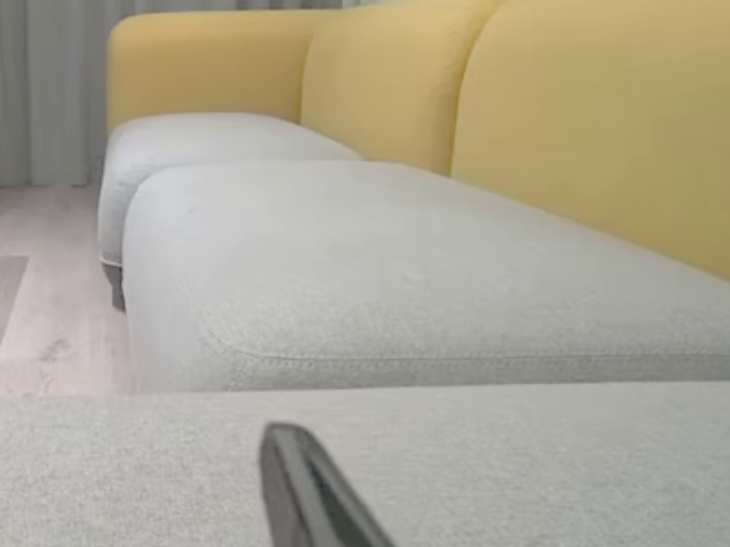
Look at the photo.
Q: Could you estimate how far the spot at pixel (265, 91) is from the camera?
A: The spot at pixel (265, 91) sits about 299.0 cm away.
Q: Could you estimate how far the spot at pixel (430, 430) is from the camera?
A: The spot at pixel (430, 430) sits about 47.1 cm away.
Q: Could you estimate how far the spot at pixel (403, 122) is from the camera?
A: The spot at pixel (403, 122) sits about 206.7 cm away.
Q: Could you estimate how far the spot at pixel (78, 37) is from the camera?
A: The spot at pixel (78, 37) sits about 360.2 cm away.
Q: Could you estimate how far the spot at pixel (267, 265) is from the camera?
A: The spot at pixel (267, 265) sits about 91.1 cm away.
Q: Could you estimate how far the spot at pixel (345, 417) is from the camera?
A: The spot at pixel (345, 417) sits about 48.6 cm away.
